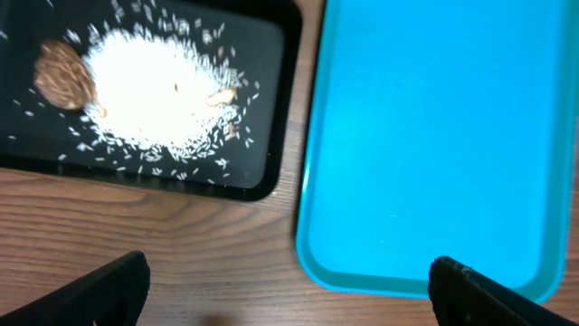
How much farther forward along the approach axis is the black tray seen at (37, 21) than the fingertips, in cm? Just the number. 21.2
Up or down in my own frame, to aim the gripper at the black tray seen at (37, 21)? up
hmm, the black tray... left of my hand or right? left
